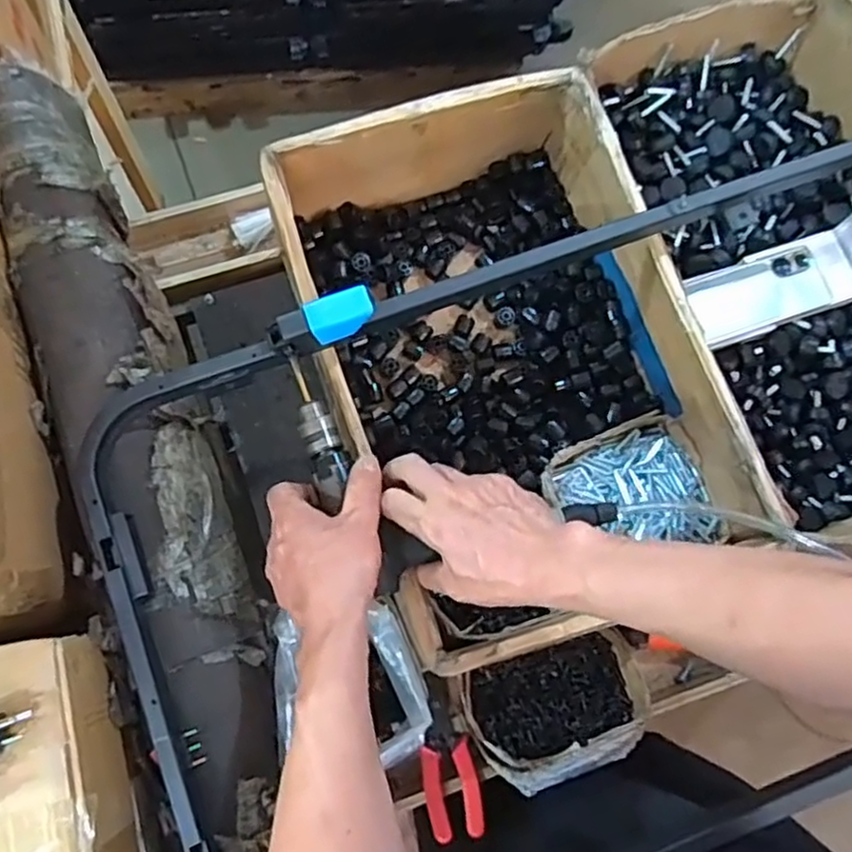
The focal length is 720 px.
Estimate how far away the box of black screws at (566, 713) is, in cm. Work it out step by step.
Edge pixels: (477, 745), (641, 676)
Real size across the view ~ 17.9 cm
Apparent size = sqrt((641 - 477)**2 + (745 - 676)**2) = 178 px
Depth = focal length * real size / apparent size = 720 * 17.9 / 178 = 72.4 cm
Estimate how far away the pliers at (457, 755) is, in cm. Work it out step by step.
Edge pixels: (426, 676), (454, 840)
Real size across the view ~ 17.5 cm
Apparent size = sqrt((454 - 426)**2 + (840 - 676)**2) = 166 px
Depth = focal length * real size / apparent size = 720 * 17.5 / 166 = 75.9 cm
